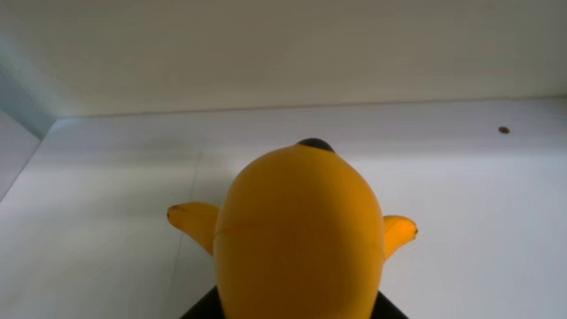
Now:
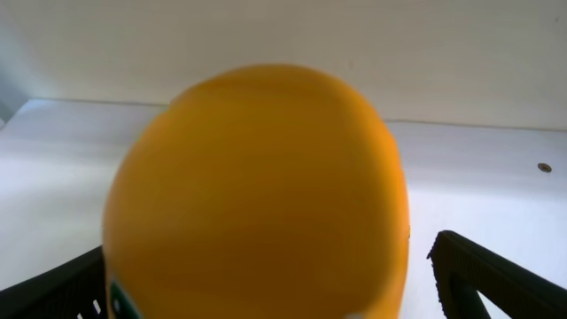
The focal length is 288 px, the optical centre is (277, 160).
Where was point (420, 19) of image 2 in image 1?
[384, 19]
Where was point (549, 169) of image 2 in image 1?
[507, 131]
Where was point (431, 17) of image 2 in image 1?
[392, 16]
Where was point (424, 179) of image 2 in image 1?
[404, 150]
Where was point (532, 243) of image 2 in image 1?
[495, 191]
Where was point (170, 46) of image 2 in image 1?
[179, 61]
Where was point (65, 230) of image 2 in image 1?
[109, 224]
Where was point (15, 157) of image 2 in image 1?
[55, 170]
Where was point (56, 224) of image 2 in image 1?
[100, 220]
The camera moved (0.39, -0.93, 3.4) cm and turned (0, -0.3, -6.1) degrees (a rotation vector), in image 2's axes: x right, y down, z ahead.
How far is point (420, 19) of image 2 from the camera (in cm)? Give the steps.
In image 1: (384, 19)
Lens distortion: small
Corrected for the turn = (384, 19) rotated by (0, 0.3, 6.1) degrees = (400, 31)
Parallax in x = 400 - 420 = -20 px
Pixels from centre = 400 - 277 = 123 px
Depth = (focal length · move right - pixels from centre · move ahead) / parallax = (288 · 0.39 - 123 · 3.4) / (-20) = (112.32 - 418.2) / (-20) = -305.88 / (-20) = 15.3 cm
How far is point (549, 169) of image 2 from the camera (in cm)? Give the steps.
In image 1: (507, 131)
Lens distortion: small
Corrected for the turn = (507, 131) rotated by (0, 0.3, 6.1) degrees = (511, 156)
Parallax in x = 511 - 549 = -38 px
Pixels from centre = 511 - 277 = 234 px
Depth = (focal length · move right - pixels from centre · move ahead) / parallax = (288 · 0.39 - 234 · 3.4) / (-38) = (112.32 - 795.6) / (-38) = -683.28 / (-38) = 18.0 cm
